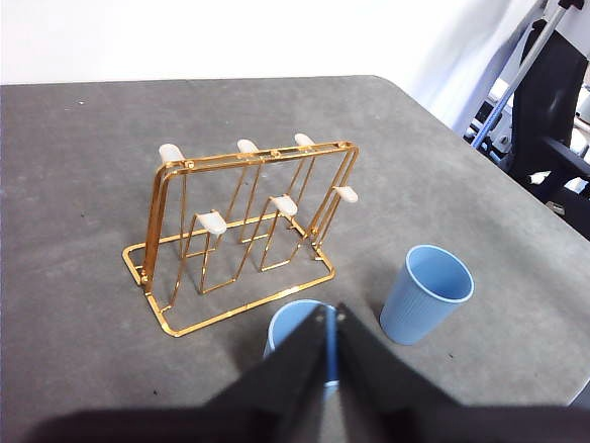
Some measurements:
Input: If the blue ribbed plastic cup at (434,281) tows the pale blue smooth-based plastic cup at (295,312) behind it, which way is the pair heading in the image, right or left?
Output: right
Input: Numbering the items starting from the image's left edge, which gets number 1, the pale blue smooth-based plastic cup at (295,312) or the blue ribbed plastic cup at (434,281)?
Output: the pale blue smooth-based plastic cup
